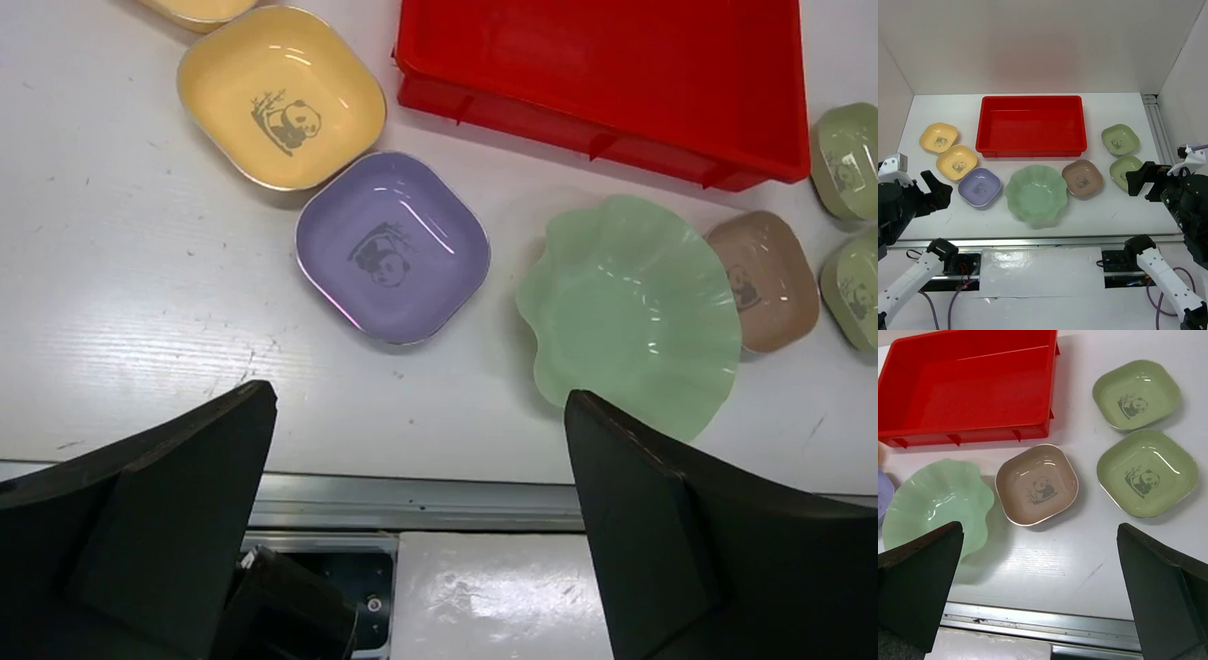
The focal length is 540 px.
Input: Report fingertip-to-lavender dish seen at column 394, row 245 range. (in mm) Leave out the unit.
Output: 333
